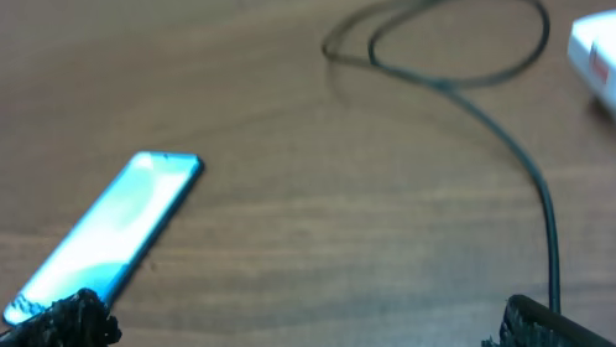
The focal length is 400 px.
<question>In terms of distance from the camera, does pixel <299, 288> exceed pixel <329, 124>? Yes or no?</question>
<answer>no</answer>
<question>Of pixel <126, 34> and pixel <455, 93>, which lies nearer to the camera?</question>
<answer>pixel <455, 93></answer>
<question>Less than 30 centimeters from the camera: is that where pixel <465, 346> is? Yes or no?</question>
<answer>yes</answer>
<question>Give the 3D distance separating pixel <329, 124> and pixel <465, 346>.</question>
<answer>~19.5 centimeters</answer>
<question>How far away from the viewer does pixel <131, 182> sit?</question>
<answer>~33.1 centimeters</answer>
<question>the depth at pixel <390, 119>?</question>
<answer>~31.3 centimeters</answer>
